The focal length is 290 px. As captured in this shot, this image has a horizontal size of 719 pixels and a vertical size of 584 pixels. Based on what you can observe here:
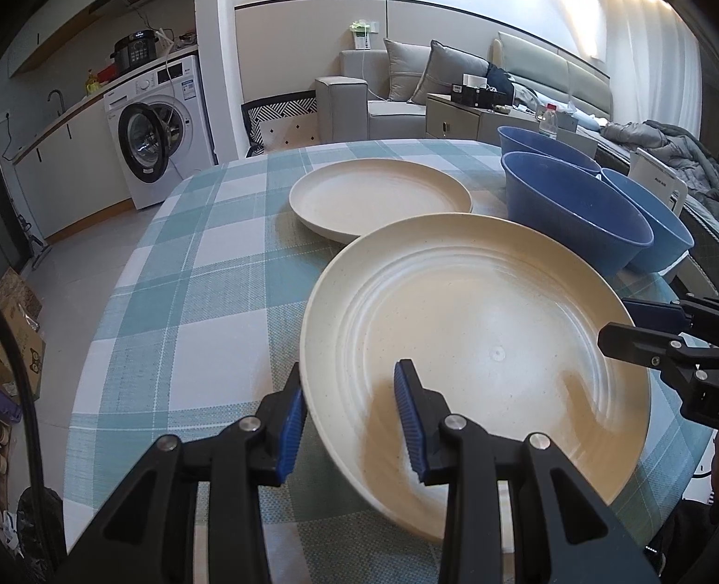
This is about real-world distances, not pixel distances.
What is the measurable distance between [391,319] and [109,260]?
5.234 feet

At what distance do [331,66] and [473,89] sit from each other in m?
1.336

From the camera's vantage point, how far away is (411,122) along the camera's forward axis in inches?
48.79

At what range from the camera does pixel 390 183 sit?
13.75 inches

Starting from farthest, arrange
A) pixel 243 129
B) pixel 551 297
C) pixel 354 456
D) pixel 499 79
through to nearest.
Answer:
pixel 243 129, pixel 499 79, pixel 551 297, pixel 354 456

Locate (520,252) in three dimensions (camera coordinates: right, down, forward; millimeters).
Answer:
(118, -29, 184)

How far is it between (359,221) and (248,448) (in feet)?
0.844

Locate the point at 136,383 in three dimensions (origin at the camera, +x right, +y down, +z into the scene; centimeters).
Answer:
(-16.5, 6.7, 15.6)

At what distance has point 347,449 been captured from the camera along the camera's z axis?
9.5cm

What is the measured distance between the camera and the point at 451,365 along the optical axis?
0.139 m

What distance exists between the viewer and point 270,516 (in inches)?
4.25

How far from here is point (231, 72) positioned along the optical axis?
1.192 m

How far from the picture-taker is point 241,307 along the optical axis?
21.1 cm

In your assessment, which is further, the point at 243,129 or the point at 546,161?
the point at 243,129

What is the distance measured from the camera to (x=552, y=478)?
5.1 cm

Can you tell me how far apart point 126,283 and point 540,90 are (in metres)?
2.896

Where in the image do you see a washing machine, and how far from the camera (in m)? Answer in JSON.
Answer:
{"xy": [159, 135], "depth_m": 0.947}

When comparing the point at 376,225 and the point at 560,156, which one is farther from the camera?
the point at 560,156
